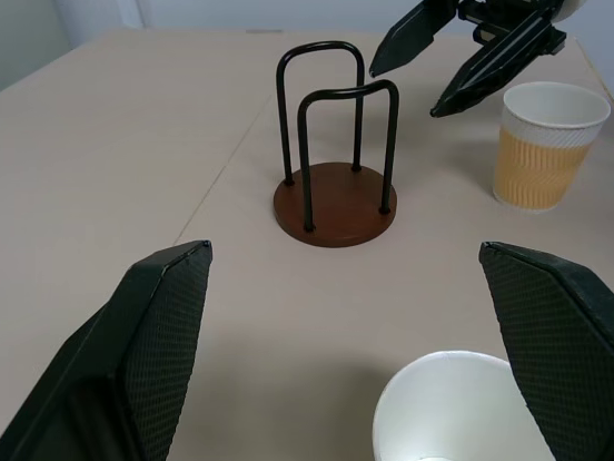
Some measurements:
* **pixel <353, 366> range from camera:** 261 mm.
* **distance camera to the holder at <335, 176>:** 388 mm.
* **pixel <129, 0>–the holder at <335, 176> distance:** 736 mm.
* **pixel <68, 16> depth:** 873 mm.
